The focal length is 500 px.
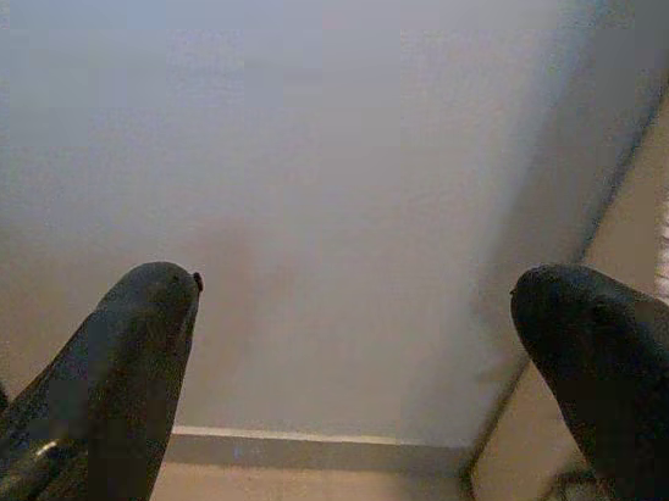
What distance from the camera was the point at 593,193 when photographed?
51.8cm

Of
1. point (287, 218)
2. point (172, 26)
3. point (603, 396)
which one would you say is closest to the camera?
point (603, 396)

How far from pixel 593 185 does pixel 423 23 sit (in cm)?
25.0

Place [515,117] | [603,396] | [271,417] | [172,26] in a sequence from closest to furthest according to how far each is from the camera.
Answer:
1. [603,396]
2. [172,26]
3. [515,117]
4. [271,417]

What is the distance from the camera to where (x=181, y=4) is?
1.301 ft

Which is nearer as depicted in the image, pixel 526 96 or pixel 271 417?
pixel 526 96

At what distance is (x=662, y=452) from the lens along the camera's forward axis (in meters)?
0.066

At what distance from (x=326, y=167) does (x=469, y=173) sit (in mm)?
146

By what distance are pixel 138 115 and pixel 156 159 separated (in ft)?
0.155

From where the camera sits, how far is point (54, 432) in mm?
55

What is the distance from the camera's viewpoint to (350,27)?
41.3cm

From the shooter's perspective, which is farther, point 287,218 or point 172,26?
point 287,218

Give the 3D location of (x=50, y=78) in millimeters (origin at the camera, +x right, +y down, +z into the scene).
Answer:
(-255, -155, 433)

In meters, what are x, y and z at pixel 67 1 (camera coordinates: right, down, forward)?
(-0.218, -0.203, 0.393)

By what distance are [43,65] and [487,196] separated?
17.45 inches

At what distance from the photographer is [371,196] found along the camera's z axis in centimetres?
52.2

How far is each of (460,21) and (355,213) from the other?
0.699ft

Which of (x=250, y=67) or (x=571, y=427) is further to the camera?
(x=250, y=67)

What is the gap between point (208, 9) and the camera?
1.311 feet

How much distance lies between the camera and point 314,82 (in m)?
0.441

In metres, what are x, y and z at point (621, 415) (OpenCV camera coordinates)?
(0.042, 0.024, 0.073)

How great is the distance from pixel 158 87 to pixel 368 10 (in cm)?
19.8

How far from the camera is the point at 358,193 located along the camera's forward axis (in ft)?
1.698
